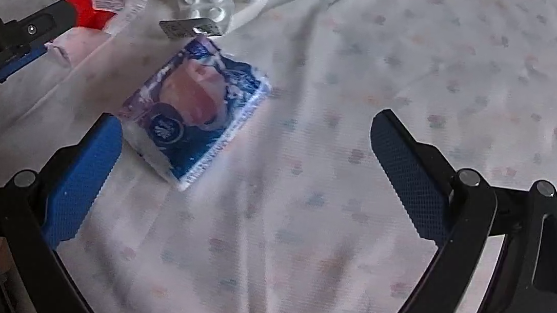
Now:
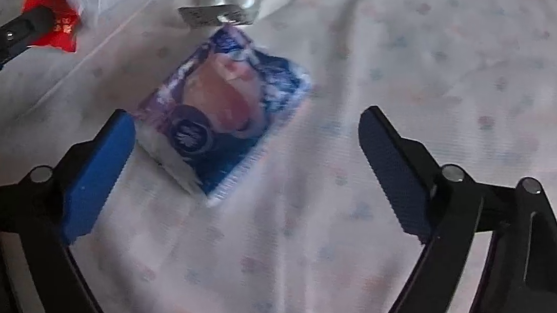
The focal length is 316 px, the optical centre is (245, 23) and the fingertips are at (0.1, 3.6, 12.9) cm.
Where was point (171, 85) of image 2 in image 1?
[150, 86]
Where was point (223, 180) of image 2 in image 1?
[192, 166]
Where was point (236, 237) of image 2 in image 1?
[204, 220]
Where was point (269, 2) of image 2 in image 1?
[238, 16]
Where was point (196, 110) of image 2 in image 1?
[171, 107]
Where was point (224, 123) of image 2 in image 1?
[194, 118]
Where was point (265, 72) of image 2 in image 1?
[230, 75]
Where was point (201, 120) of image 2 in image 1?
[175, 115]
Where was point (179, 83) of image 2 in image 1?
[157, 85]
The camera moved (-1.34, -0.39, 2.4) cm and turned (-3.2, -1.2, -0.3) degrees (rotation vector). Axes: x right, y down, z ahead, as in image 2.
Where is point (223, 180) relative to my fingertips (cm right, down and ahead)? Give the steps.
In image 1: (192, 166)
Lens distortion: significant, but it mostly cancels in the depth
With the camera's turn undone = (192, 166) rotated by (3.2, 1.2, 0.3) degrees = (199, 145)
Shift in y = 145 − 180 = -35 px
Pixels from centre = 145 − 23 = 122 px
Depth = (focal length × move down − pixels from centre × move ahead) / shift = (316 × (-0.39) − 122 × 2.4) / (-35) = (-123.24 − 292.8) / (-35) = -416.04 / (-35) = 11.9 cm
Right of the camera ≈ -0.9 cm
Down from the camera ≈ 6.5 cm
Offset = (right, down, depth) − fingertips = (-0.9, 6.5, 11.9) − (0.1, 3.6, 12.9) = (-1.0, 2.9, -1.0) cm
Between the fingers? no
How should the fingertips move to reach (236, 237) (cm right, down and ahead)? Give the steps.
In image 1: (204, 220)
Lens distortion: too large to triangulate
Depth ≈ 11.3 cm
Right of the camera ≈ -0.4 cm
Down from the camera ≈ 9.2 cm
Offset = (right, down, depth) − fingertips = (-0.4, 9.2, 11.3) − (0.1, 3.6, 12.9) = (-0.5, 5.6, -1.6) cm
Between the fingers? no
